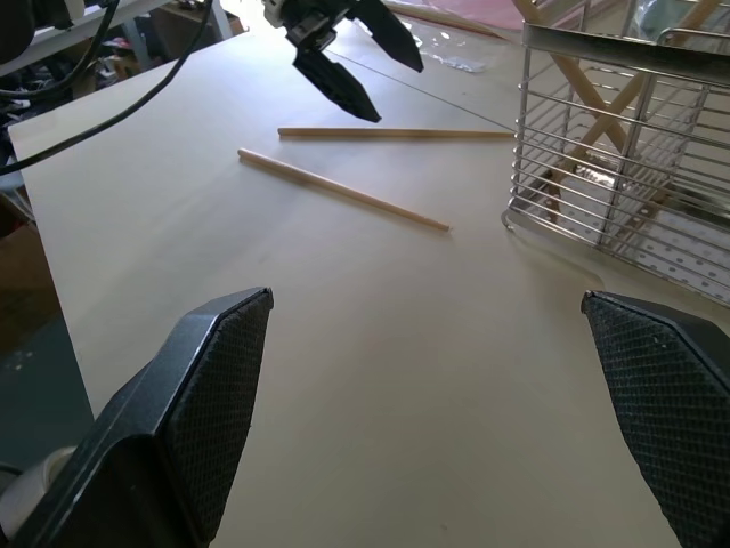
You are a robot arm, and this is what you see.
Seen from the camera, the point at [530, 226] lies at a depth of 31 centimetres.
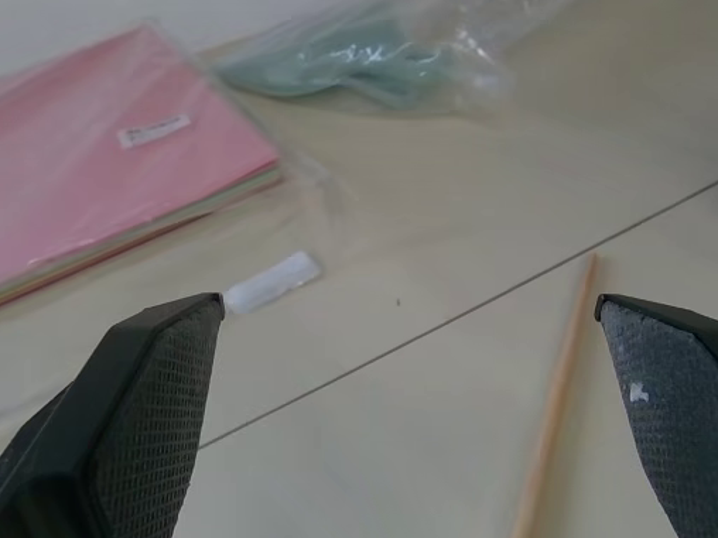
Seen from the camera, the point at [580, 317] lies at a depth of 25 centimetres.
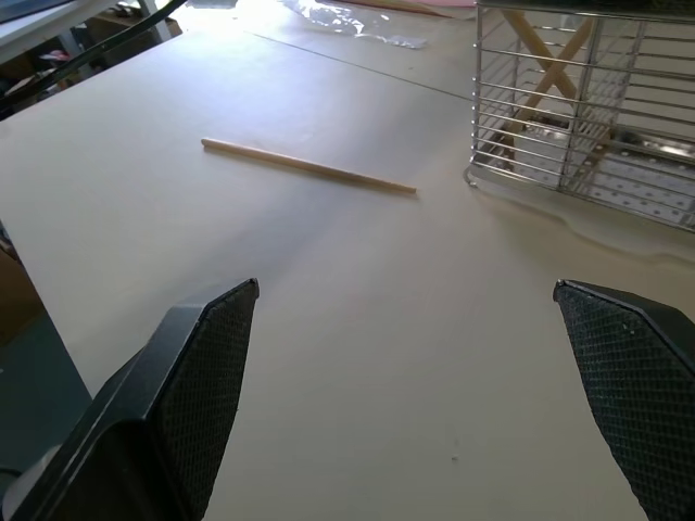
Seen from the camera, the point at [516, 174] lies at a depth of 32 centimetres.
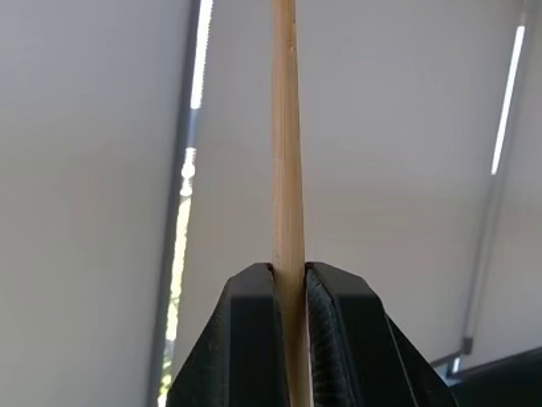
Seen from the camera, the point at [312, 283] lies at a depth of 9 centimetres.
